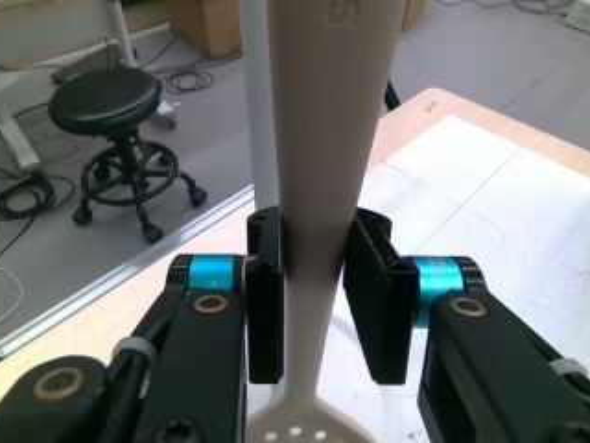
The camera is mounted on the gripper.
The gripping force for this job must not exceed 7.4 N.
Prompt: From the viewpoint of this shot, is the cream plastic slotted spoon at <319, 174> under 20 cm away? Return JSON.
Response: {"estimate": true}

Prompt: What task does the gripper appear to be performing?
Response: Gripping a slotted kitchen utensil

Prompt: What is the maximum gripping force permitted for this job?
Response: The maximum permitted gripping force is 7.4 N.

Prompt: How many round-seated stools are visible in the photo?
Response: There is one round-seated stool visible.

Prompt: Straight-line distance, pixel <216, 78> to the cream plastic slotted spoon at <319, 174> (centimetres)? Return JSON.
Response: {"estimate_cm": 211}

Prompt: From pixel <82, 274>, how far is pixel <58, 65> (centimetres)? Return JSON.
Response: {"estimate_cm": 141}

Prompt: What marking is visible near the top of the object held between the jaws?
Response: A curved marking resembling the letter S is visible.

